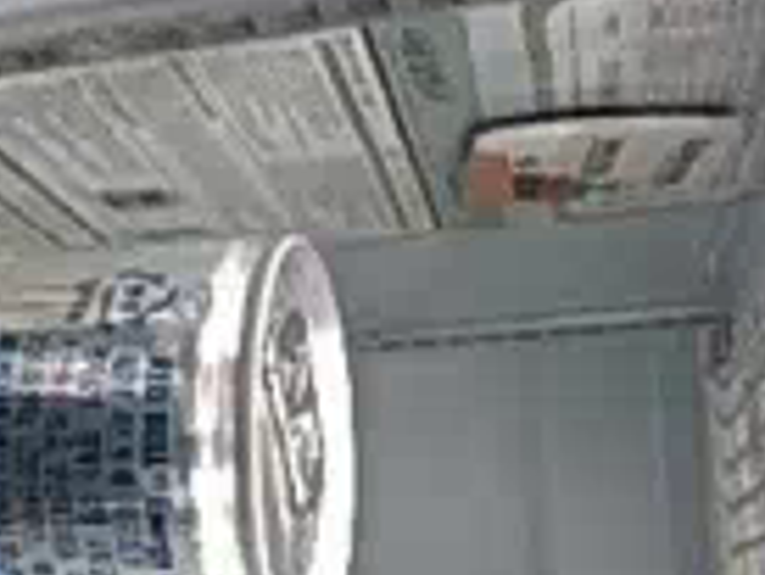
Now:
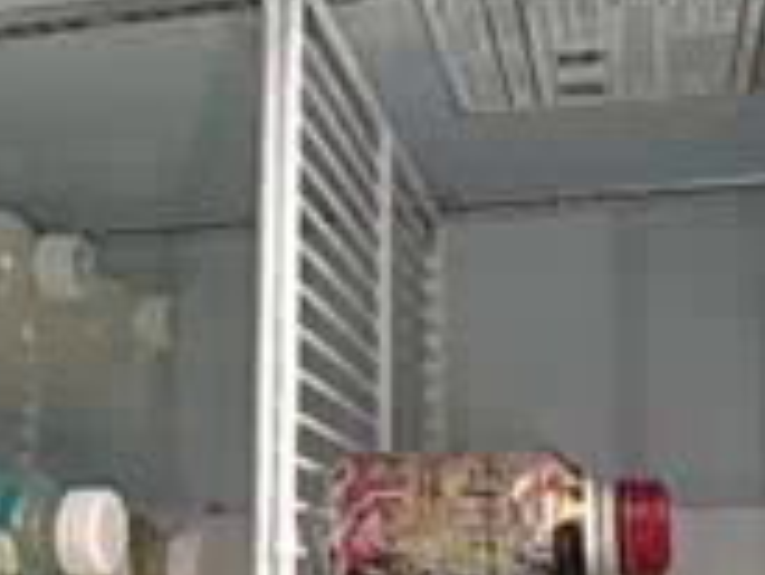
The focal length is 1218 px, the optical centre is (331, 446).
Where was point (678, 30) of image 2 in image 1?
[270, 156]
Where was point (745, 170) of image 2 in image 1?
[487, 318]
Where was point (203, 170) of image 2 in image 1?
out of view
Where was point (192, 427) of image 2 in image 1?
out of view
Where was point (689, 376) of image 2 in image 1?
out of view
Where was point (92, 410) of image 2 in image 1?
out of view
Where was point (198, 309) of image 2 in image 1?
out of view
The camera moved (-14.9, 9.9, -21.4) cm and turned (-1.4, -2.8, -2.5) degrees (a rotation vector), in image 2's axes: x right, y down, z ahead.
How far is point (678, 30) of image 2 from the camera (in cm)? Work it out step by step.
In image 1: (270, 156)
Lens distortion: small
With the camera's turn undone = (270, 156) rotated by (1.4, 2.8, 2.5) degrees = (343, 124)
Disparity in x = 343 - 678 = -335 px
Pixels from centre = 343 - 331 = 12 px
Depth = (focal length · move right - pixels from centre · move ahead) / disparity = (1218 · (-14.9) - 12 · (-21.4)) / (-335) = (-18148.2 - (-256.8)) / (-335) = -17891.4 / (-335) = 53.4 cm
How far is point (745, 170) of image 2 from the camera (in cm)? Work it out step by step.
In image 1: (487, 318)
Lens distortion: small
With the camera's turn undone = (487, 318) rotated by (1.4, 2.8, 2.5) degrees = (555, 295)
Disparity in x = 555 - 745 = -190 px
Pixels from centre = 555 - 331 = 224 px
Depth = (focal length · move right - pixels from centre · move ahead) / disparity = (1218 · (-14.9) - 224 · (-21.4)) / (-190) = (-18148.2 - (-4793.6)) / (-190) = -13354.6 / (-190) = 70.3 cm
